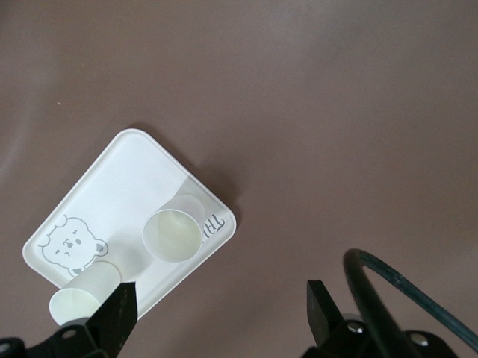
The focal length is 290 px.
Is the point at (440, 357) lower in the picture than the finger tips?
yes

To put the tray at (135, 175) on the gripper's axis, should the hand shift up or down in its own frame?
up

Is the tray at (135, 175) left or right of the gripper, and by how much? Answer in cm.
left: 14.1 cm

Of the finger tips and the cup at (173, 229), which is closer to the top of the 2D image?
the cup at (173, 229)

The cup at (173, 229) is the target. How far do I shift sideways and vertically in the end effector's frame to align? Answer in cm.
left: 8.2 cm, then down: 3.9 cm

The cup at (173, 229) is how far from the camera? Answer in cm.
41.0 cm

